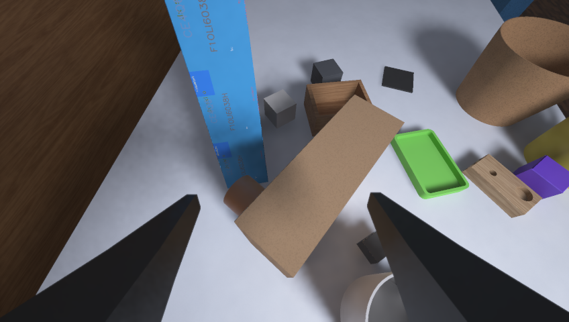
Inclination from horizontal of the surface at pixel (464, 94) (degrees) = 81 deg
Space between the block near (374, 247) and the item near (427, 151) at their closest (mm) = 86 mm
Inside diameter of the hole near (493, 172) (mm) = 9 mm
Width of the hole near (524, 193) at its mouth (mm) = 20 mm
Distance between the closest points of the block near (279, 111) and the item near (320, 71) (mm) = 67 mm
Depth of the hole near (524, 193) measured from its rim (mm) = 7 mm
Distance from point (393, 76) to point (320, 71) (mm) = 152 mm
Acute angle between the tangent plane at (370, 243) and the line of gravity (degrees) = 90 deg
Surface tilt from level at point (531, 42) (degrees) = 82 deg
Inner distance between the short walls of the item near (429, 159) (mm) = 91 mm
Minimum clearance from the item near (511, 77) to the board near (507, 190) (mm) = 76 mm
